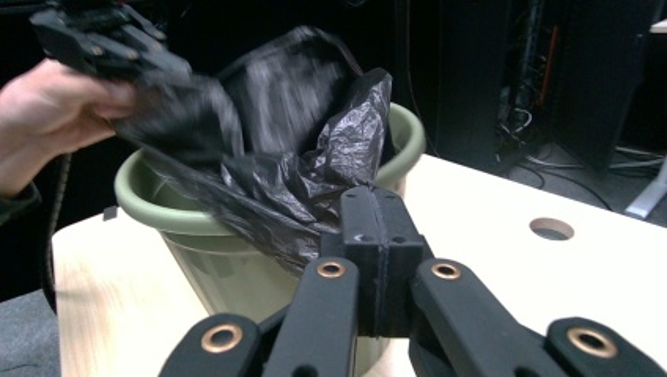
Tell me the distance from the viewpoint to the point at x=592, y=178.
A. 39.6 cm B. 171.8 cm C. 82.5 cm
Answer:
B
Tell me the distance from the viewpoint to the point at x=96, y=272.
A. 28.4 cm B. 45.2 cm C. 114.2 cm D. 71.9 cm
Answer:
B
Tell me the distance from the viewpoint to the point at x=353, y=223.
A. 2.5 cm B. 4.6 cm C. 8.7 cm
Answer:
C
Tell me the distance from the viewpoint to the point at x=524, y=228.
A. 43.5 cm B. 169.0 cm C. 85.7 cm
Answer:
A
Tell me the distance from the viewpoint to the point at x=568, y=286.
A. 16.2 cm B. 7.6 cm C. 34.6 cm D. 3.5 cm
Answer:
C
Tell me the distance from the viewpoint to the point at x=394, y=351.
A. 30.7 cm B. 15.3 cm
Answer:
A
